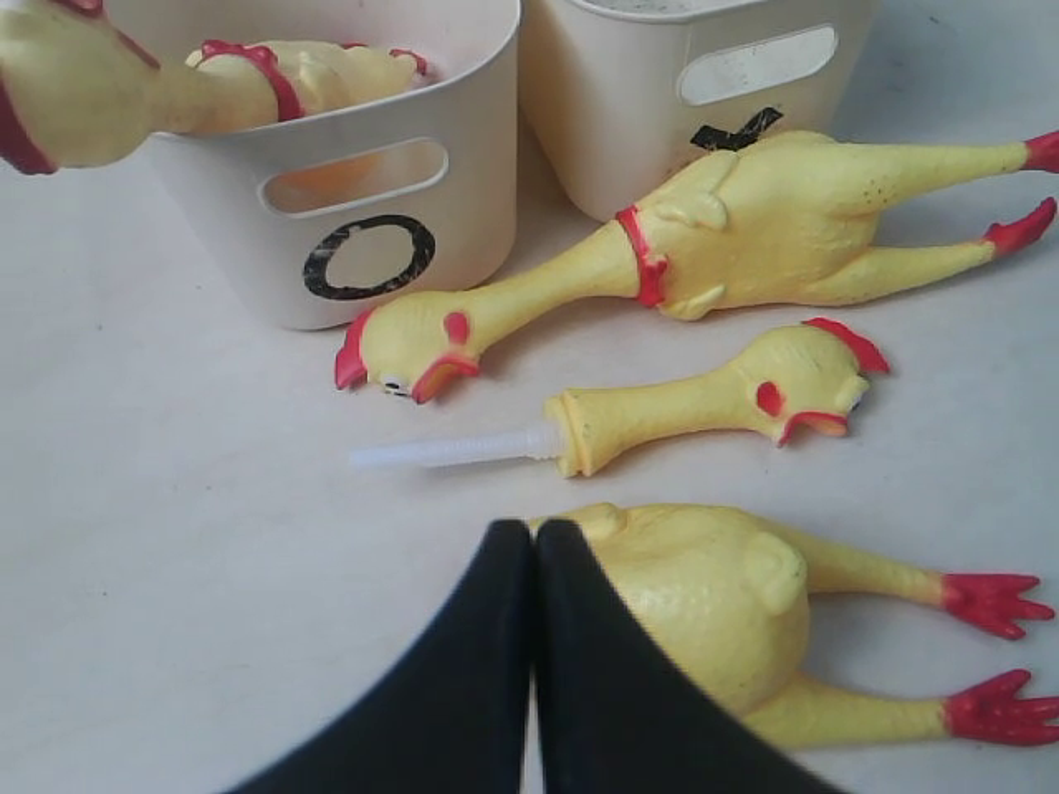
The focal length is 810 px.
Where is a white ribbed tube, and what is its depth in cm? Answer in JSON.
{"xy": [538, 442], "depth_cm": 36.6}
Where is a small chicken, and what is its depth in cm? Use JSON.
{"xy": [718, 583], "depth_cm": 27.4}
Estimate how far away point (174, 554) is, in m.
0.367
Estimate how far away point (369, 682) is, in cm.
33.2
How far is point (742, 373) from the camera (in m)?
0.375
